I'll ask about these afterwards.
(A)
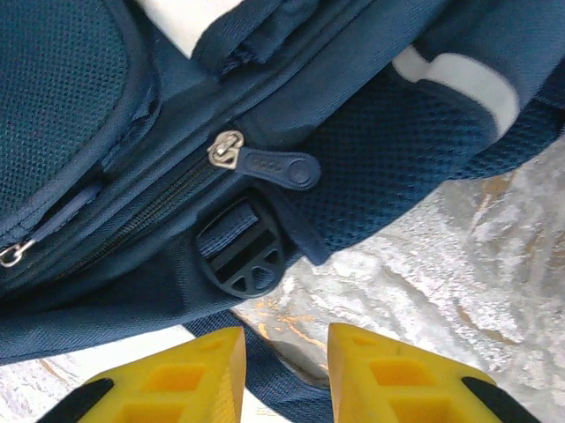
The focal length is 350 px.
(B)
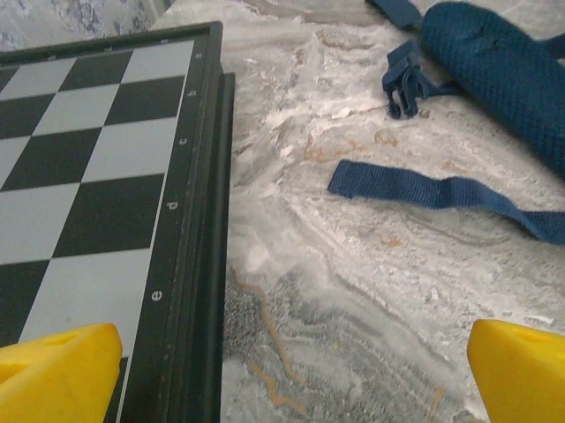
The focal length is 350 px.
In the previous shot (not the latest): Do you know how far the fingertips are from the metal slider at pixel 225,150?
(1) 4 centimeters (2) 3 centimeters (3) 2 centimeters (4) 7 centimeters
4
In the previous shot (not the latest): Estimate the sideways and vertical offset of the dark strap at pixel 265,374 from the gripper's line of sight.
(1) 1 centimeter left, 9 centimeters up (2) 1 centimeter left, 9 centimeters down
2
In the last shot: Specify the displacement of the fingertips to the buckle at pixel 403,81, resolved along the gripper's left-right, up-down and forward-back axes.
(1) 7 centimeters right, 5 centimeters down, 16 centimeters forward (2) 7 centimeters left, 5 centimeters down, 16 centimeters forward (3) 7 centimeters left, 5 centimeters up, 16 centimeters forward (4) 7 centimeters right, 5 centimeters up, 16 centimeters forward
4
